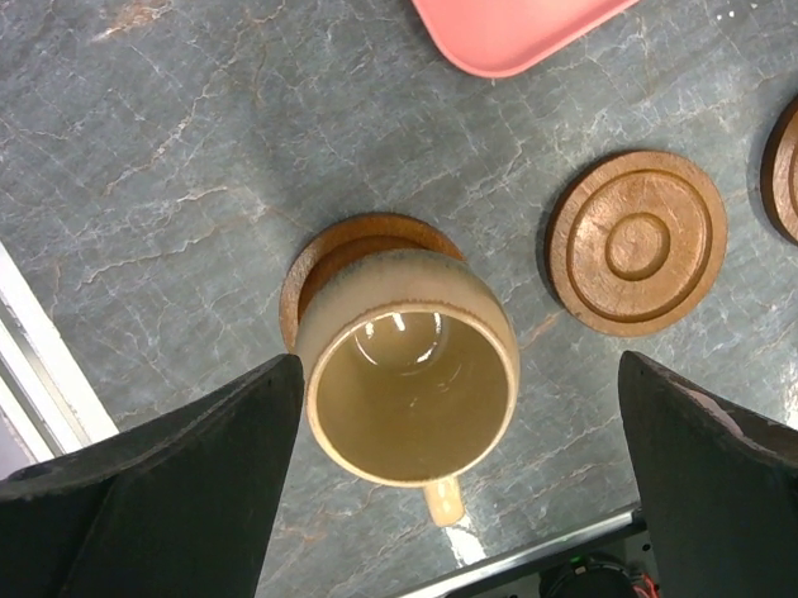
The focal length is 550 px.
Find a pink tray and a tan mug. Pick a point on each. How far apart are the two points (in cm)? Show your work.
Pink tray: at (498, 28), depth ≈ 27.4 cm
Tan mug: at (402, 338), depth ≈ 30.4 cm
Offset across the image ≈ 16.7 cm
Depth offset = 30.4 - 27.4 = 3.0 cm
Distance = sqrt(offset across the image^2 + depth offset^2) = sqrt(16.7^2 + 3.0^2) = 17.0 cm
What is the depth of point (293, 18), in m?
0.260
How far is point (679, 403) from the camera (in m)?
0.106
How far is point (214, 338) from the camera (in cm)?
30.0
